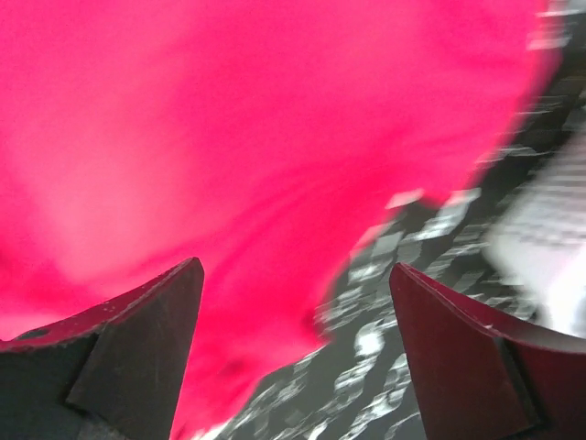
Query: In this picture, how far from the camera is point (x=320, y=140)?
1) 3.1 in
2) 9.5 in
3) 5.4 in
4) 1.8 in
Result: 2
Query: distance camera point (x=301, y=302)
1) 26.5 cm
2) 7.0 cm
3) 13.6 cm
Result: 1
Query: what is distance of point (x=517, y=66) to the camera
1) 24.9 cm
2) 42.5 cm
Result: 1
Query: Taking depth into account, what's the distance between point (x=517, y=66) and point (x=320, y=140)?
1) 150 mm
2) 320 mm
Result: 1
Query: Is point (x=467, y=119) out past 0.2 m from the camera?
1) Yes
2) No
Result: 1
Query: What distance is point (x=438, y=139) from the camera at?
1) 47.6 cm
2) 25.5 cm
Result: 2
